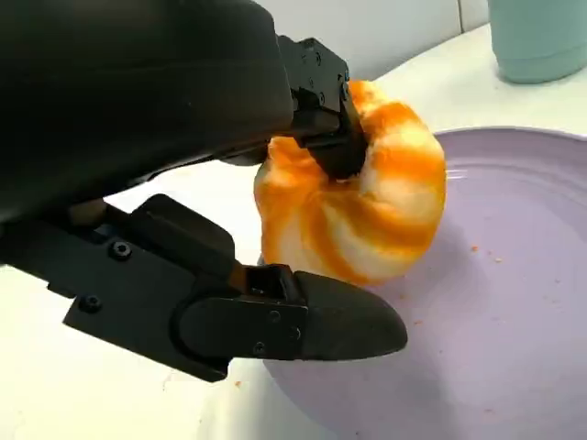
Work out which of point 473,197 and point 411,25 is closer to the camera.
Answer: The nearer one is point 473,197.
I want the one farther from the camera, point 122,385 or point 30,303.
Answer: Point 30,303 is more distant.
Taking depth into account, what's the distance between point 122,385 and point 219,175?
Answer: roughly 22.5 cm
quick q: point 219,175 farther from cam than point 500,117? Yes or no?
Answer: yes
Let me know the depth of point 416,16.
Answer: Around 38.9 cm.
